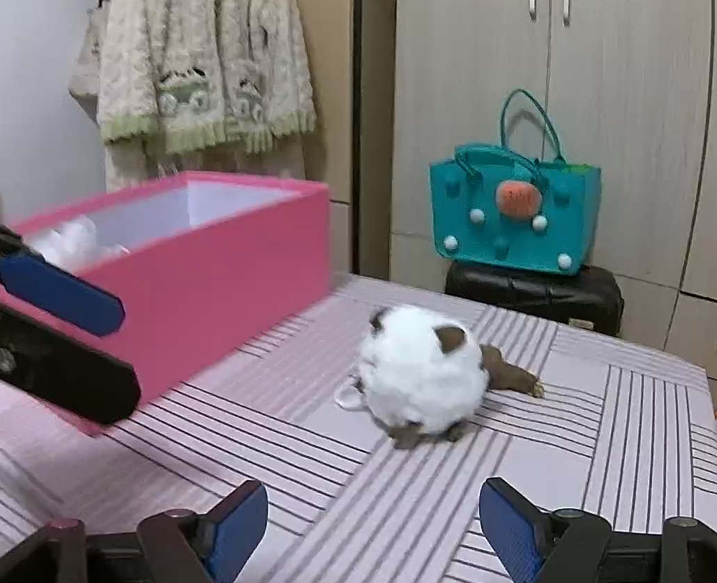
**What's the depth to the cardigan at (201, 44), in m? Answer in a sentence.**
The camera is separated from the cardigan at (201, 44) by 1.05 m.

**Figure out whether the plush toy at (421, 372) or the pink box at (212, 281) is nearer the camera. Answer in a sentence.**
In this photo, of the pink box at (212, 281) and the plush toy at (421, 372), the one closer to the camera is the plush toy.

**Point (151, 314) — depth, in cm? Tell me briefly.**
Looking through the camera, point (151, 314) is about 32 cm away.

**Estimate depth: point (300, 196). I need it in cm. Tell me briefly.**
Measured from the camera, point (300, 196) is 44 cm away.

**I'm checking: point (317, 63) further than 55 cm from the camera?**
yep

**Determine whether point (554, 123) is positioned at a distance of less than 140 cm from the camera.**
yep

